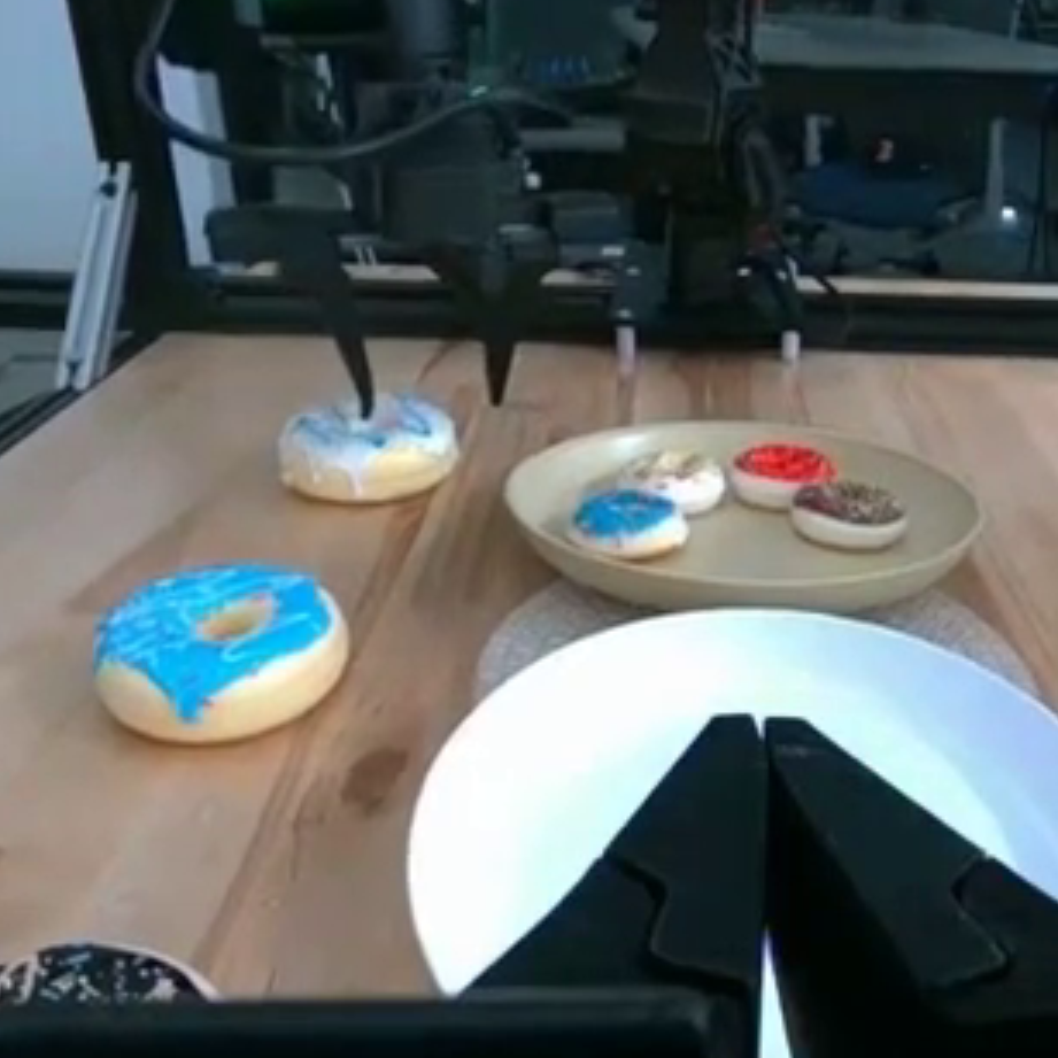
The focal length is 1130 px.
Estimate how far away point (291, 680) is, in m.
0.367
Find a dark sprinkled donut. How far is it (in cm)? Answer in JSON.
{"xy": [74, 973], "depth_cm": 24.7}
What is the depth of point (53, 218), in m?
3.069
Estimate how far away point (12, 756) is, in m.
0.358
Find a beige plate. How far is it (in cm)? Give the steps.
Pixel: (749, 553)
Edge pixels: (511, 511), (979, 521)
Size in pixels = sqrt((979 - 511)^2 + (521 - 511)^2) = 468 px
Real size ≈ 18.9 cm
Depth = focal length * real size / size in pixels = 1130 * 18.9 / 468 = 45.6 cm
